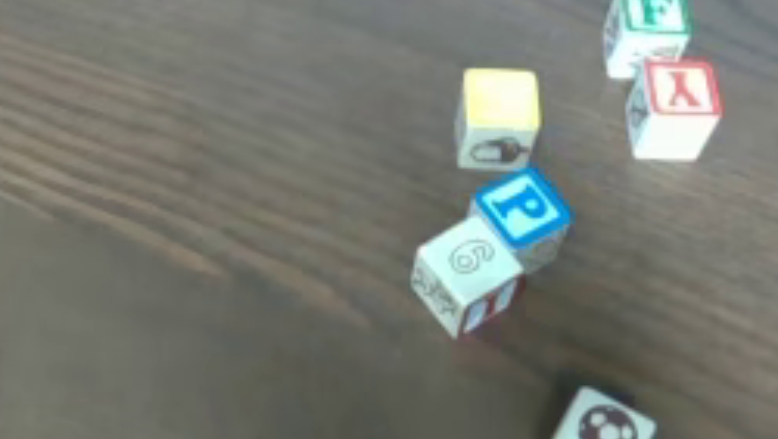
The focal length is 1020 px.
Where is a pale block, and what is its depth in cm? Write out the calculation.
Pixel: (468, 275)
Endpoints: (424, 304), (506, 248)
Size in pixels = √((506 - 424)² + (304 - 248)²) = 99 px
True size ≈ 3.8 cm
Distance = focal length × true size / size in pixels = 1020 × 3.8 / 99 = 39.2 cm
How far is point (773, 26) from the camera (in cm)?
49.1
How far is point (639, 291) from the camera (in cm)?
42.0
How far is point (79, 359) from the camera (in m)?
0.38
